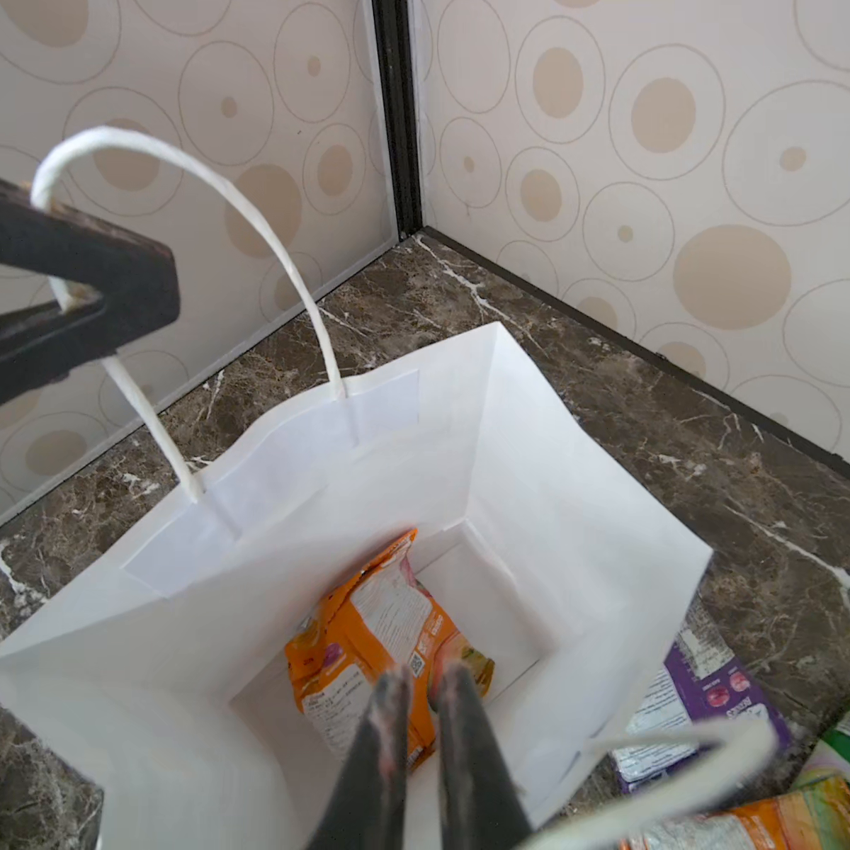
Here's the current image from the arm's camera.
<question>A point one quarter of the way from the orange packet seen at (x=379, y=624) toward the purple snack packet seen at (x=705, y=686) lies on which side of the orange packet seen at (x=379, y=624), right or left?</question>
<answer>right</answer>
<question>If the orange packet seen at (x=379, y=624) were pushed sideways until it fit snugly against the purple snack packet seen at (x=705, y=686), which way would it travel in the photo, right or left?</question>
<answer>right</answer>
